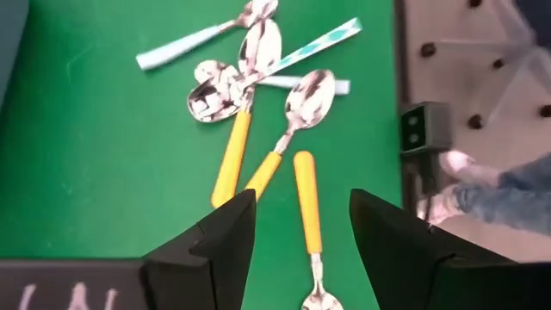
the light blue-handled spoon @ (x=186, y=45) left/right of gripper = Left.
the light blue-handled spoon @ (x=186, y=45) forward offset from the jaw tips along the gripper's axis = 20.8 cm.
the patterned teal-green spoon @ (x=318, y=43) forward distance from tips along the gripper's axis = 22.0 cm.
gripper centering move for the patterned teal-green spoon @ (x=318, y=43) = 3.2 cm right, 6.8 cm up.
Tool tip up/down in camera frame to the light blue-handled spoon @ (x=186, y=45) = Up.
